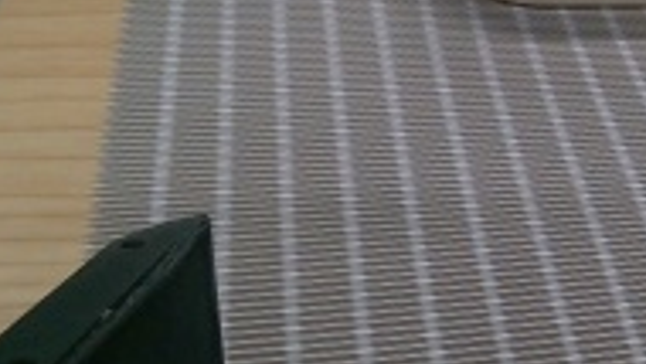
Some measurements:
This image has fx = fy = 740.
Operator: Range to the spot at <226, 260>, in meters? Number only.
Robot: 0.149
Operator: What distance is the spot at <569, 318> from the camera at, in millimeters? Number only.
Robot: 136
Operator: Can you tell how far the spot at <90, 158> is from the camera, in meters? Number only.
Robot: 0.166
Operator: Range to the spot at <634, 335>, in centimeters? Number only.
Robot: 13.3
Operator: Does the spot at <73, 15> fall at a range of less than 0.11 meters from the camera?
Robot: no
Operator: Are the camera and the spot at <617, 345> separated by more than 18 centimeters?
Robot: no
